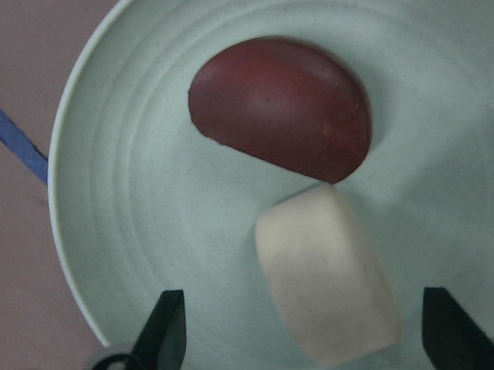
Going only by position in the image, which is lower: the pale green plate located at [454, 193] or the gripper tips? The gripper tips are lower in the image.
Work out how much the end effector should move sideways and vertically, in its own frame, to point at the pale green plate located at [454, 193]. To center the pale green plate located at [454, 193] on the tool axis, the gripper moves 5.9 cm to the right and 4.0 cm up.
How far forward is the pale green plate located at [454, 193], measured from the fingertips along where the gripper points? Projected onto the approach axis, the distance from the fingertips to the pale green plate located at [454, 193] comes to 0.9 cm.
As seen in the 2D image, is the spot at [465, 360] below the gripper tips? Yes.
